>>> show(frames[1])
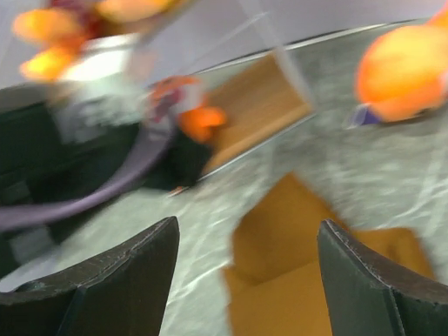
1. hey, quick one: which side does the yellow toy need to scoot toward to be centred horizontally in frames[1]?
left
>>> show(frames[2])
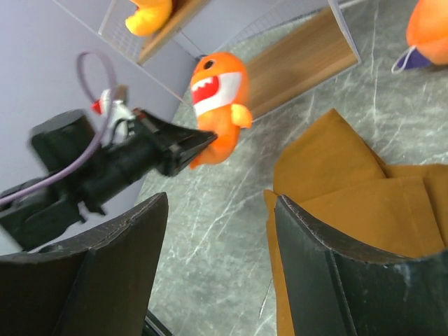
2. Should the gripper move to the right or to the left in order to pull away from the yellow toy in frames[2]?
right
